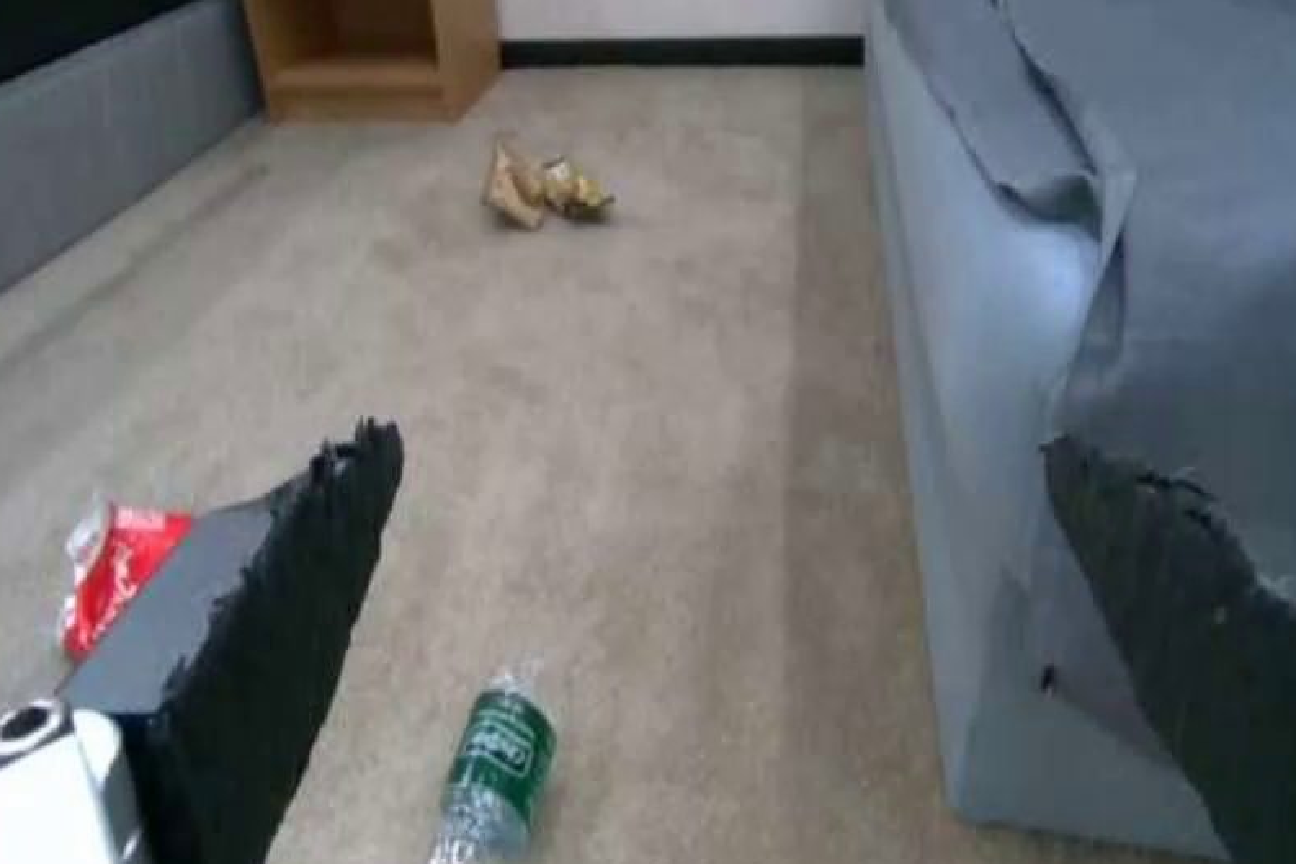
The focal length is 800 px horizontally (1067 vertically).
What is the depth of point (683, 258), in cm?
112.9
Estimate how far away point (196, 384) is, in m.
0.95
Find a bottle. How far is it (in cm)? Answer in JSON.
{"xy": [507, 750], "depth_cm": 50.4}
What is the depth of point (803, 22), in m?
1.74
